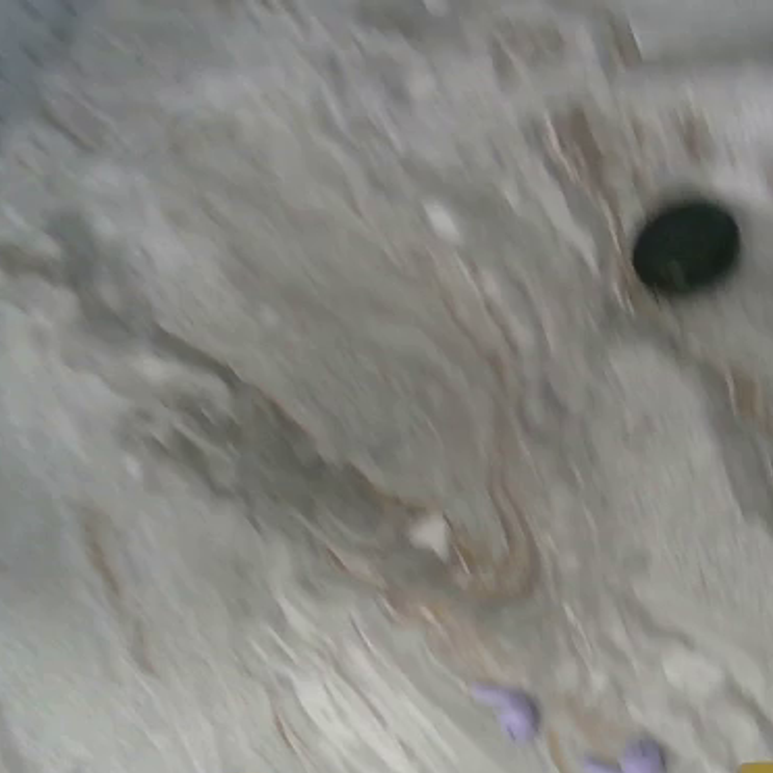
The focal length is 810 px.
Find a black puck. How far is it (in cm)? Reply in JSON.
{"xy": [688, 244], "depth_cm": 36.2}
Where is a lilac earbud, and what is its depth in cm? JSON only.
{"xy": [518, 711], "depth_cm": 33.0}
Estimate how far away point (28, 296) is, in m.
0.559
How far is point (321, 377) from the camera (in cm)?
43.7
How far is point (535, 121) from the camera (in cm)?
44.4
